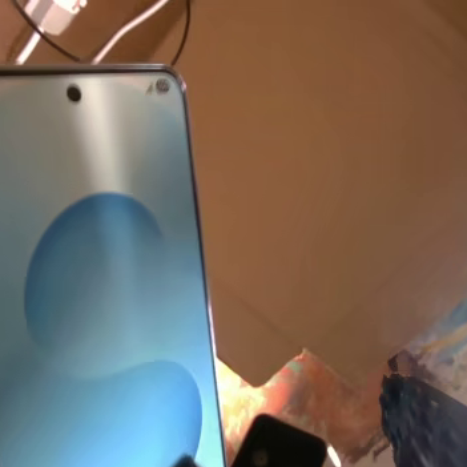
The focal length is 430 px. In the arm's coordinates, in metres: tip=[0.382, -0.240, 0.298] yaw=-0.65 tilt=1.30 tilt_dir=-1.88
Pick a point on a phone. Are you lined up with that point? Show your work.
Phone: at (29, 158)
Going straight down, the gripper lands at: (93, 309)
Error right in the picture ≈ 0.018 m (measured parallel to the ground, though from here the point appears left of the landing spot)
Error up in the picture ≈ 0.013 m
Picture right, in the arm's axes = (cos(yaw), sin(yaw)) = (cos(-0.65), sin(-0.65)) = (0.796, -0.605)
Picture up, in the arm's axes = (-sin(yaw), cos(yaw)) = (0.605, 0.796)
Move = error right × picture right + error up × picture up = 0.018 × (0.796, -0.605) + 0.013 × (0.605, 0.796) = (0.022, -0.001) m
New position = tip + move = (0.382, -0.240) + (0.022, -0.001) = (0.404, -0.241) m
Distance to move = √(0.022² + (-0.001)²) = 0.022 m
Lined up (within 0.02 m)? 0.022 ≥ 0.02, so no
